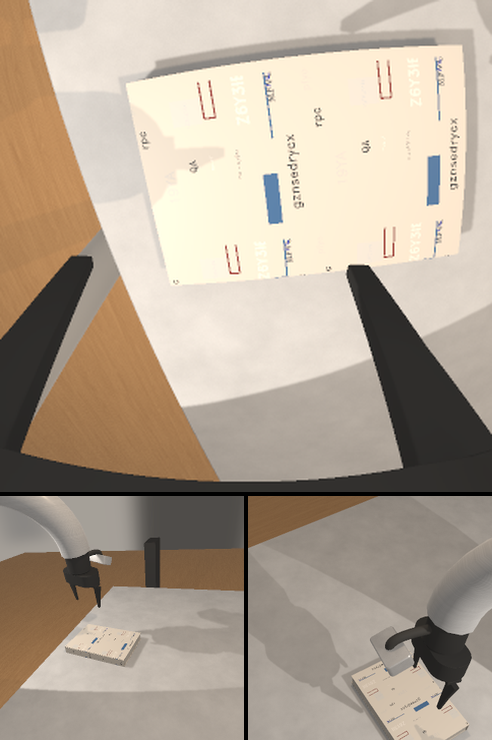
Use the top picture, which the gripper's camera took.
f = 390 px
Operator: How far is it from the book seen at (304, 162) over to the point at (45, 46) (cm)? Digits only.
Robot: 18.7
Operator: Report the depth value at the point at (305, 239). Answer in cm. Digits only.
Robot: 24.4
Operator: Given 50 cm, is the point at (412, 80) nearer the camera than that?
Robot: yes
